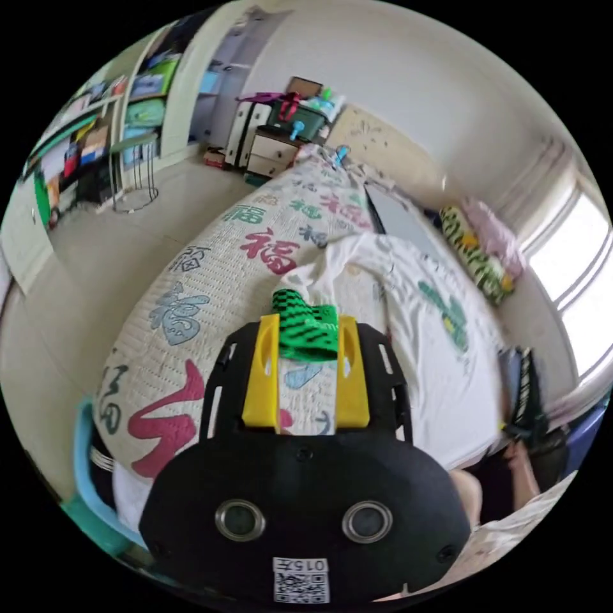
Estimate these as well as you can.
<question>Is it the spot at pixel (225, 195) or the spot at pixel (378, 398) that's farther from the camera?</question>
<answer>Of the two, the spot at pixel (225, 195) and the spot at pixel (378, 398), the farther is the spot at pixel (225, 195).</answer>
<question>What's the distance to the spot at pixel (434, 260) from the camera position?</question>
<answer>The camera is separated from the spot at pixel (434, 260) by 0.839 m.</answer>
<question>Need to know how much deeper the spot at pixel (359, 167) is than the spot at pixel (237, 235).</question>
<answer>Behind the spot at pixel (237, 235), at a greater camera distance, sits the spot at pixel (359, 167), by 1.157 m.</answer>
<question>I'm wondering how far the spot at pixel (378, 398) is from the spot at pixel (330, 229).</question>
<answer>The spot at pixel (330, 229) and the spot at pixel (378, 398) are 0.610 m apart.</answer>
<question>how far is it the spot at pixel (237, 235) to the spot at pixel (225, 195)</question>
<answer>The segment joining the spot at pixel (237, 235) and the spot at pixel (225, 195) has a length of 1.642 m.</answer>
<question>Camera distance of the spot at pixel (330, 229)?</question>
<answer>Along the camera's viewing axis, the spot at pixel (330, 229) is 0.582 m out.</answer>
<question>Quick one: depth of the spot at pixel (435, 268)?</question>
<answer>The spot at pixel (435, 268) sits 0.782 m from the camera.</answer>
